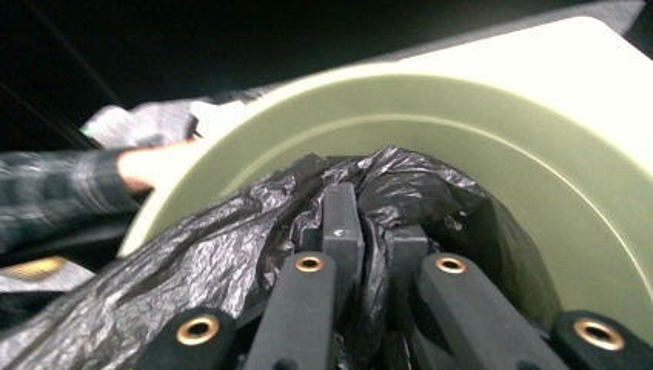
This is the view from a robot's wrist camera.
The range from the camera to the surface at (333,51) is 1199 millimeters.
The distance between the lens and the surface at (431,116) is 188 millimeters.
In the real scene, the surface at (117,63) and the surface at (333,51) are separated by 736 millimeters, point to point.
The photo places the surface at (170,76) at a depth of 1178 millimeters.
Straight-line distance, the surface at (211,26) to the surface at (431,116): 1075 millimeters.
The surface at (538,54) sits 450 millimeters from the camera.
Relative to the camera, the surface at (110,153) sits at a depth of 358 millimeters.
